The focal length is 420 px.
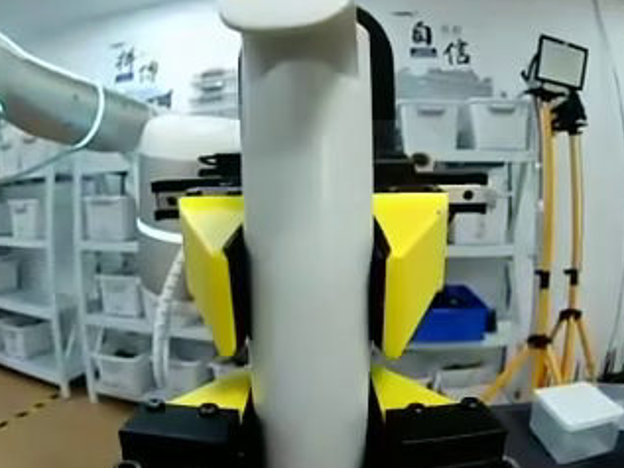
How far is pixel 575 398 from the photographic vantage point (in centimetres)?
48.5

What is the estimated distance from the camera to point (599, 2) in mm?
1989

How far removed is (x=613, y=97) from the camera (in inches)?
79.47

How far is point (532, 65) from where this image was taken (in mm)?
1423

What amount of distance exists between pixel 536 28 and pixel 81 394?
143.06 inches

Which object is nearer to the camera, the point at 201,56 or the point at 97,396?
the point at 97,396

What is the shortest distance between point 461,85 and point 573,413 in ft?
6.996

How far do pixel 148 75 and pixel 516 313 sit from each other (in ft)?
8.932

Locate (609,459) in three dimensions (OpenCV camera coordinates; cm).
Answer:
(40.3, 31.4, 39.6)

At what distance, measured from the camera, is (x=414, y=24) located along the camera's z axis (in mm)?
2226

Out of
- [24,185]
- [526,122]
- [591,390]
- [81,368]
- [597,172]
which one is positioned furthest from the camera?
[24,185]

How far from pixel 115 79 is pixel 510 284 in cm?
287.5

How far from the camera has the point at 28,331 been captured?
7.523 ft

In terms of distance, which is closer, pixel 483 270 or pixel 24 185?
pixel 483 270

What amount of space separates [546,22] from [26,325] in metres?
3.979

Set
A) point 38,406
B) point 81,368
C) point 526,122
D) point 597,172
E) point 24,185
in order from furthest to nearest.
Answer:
point 24,185 → point 81,368 → point 597,172 → point 38,406 → point 526,122

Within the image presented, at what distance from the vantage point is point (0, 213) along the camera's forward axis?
233.8 cm

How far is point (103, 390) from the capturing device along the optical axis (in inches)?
81.32

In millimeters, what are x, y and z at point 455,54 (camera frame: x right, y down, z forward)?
(851, -1060, 2193)

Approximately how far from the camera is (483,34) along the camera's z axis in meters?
2.156

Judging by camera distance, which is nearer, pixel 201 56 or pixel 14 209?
pixel 14 209

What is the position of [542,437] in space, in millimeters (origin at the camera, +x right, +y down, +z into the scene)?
(334, 302, 487)

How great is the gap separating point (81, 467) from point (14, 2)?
9.901 feet
